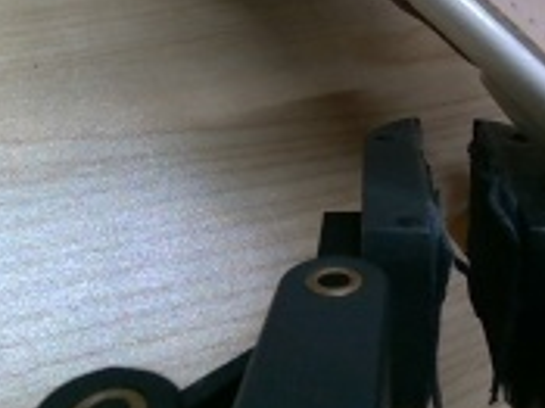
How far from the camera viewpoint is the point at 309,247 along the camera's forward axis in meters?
0.115

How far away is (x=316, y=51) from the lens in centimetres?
12.7

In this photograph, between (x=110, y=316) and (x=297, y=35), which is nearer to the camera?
(x=110, y=316)

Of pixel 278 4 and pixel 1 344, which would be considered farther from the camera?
pixel 278 4

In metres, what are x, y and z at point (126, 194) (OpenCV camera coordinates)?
(-0.023, -0.002, 0.112)

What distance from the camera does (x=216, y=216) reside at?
0.114m

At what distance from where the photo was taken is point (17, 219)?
108 mm

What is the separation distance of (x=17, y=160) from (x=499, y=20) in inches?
3.04

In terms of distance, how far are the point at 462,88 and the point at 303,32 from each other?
1.31 inches

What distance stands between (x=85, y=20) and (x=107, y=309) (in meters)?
0.049

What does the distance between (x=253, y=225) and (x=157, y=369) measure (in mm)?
27

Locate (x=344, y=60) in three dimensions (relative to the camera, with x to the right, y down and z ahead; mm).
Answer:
(14, -27, 127)

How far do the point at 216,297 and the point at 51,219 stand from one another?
0.027 metres

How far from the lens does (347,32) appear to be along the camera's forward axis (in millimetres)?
129

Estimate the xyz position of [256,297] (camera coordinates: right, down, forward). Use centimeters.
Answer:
(-0.2, 1.5, 11.1)

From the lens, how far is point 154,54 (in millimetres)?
120

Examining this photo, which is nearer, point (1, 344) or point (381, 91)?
point (1, 344)

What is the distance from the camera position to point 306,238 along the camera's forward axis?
0.379ft

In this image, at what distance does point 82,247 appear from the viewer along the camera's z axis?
0.109m

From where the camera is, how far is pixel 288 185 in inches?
4.63

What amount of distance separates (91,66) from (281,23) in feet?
0.114
